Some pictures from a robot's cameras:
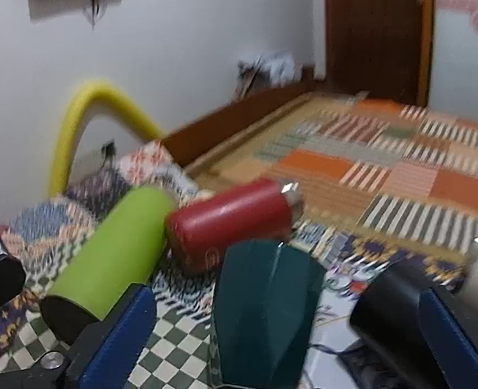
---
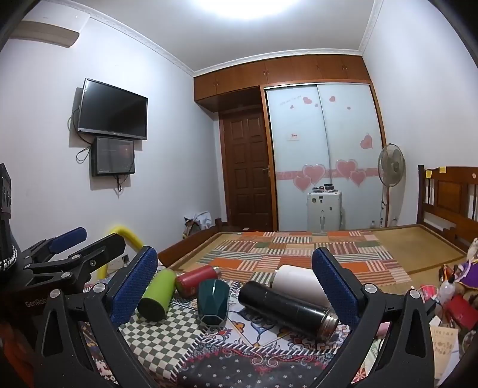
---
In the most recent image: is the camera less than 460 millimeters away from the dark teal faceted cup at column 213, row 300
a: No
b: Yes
b
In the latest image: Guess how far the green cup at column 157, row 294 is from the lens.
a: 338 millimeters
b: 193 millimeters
a
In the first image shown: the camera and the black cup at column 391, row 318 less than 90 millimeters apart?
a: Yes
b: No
b
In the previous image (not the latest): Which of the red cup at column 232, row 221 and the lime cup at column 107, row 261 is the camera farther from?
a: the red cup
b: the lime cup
a
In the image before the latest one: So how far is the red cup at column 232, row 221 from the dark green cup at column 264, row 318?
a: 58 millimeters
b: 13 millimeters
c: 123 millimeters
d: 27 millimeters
c
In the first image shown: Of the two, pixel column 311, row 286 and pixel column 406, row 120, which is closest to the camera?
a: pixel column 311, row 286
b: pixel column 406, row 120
a
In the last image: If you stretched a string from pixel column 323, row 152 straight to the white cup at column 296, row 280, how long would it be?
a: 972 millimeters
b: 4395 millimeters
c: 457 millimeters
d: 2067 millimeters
d
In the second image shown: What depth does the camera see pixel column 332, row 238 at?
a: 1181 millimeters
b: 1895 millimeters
a
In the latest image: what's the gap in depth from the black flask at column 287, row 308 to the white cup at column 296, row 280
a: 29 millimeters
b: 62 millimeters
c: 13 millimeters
b
